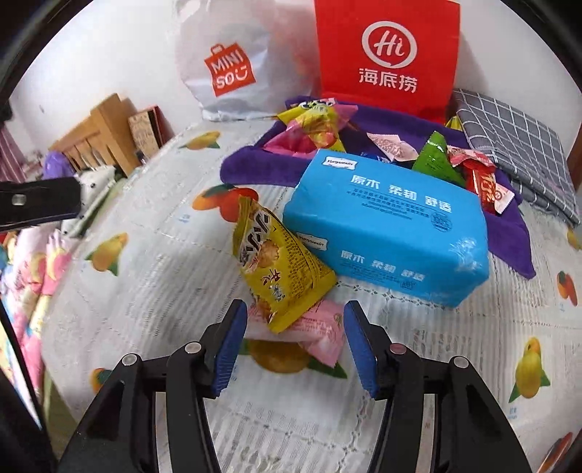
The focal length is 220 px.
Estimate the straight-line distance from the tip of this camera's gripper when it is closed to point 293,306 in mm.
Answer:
14

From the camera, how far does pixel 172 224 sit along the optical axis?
0.741ft

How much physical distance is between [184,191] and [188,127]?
0.807 ft

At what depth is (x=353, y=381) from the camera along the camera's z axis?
12.9 cm

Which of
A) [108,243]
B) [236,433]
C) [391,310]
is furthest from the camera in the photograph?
[108,243]

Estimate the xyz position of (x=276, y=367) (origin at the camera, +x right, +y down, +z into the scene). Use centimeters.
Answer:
(-1.3, 8.3, 13.8)

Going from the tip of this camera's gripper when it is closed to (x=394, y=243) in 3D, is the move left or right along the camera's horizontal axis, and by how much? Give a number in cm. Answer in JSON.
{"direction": "right", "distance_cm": 6.0}

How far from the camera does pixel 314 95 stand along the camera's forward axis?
1.181 ft

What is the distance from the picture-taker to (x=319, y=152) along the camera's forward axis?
0.18m

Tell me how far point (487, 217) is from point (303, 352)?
0.693ft

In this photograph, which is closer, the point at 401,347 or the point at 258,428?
the point at 401,347

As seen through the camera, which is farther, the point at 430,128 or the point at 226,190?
the point at 430,128

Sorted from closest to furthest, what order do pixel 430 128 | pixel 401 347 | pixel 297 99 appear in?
1. pixel 401 347
2. pixel 430 128
3. pixel 297 99

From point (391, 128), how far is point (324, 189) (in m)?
0.26

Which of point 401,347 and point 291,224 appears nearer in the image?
point 401,347

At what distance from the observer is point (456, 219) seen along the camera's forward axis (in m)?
0.13

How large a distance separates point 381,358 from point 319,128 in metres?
0.23

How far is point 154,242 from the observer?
21.3 cm

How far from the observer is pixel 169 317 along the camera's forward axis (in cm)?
16.2

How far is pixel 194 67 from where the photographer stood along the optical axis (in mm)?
292

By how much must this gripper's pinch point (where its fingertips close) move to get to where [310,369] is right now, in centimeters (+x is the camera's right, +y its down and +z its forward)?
(0.9, 4.7, 0.7)

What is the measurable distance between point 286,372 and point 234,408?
46 millimetres

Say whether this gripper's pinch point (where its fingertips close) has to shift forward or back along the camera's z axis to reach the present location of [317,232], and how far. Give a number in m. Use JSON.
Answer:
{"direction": "forward", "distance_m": 0.020}

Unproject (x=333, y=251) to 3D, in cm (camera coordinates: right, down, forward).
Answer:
(2.6, 0.3, 15.7)

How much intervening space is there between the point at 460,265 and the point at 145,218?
1.068 feet

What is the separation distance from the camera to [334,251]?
0.515 feet

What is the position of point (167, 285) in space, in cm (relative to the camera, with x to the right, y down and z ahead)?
(-11.8, 3.6, 18.1)
